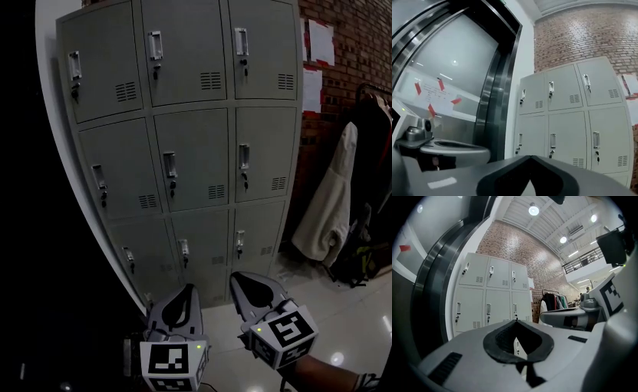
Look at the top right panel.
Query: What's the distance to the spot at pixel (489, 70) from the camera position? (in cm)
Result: 97.2 cm.
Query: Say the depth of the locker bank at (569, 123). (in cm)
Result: 46.4 cm, roughly.
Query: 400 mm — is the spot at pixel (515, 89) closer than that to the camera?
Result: No
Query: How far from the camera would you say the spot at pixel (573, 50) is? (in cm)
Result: I'd estimate 116.0 cm.
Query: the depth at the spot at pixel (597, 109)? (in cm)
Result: Roughly 37.6 cm from the viewpoint.
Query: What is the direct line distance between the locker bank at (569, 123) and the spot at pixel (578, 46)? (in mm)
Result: Around 1468 mm.
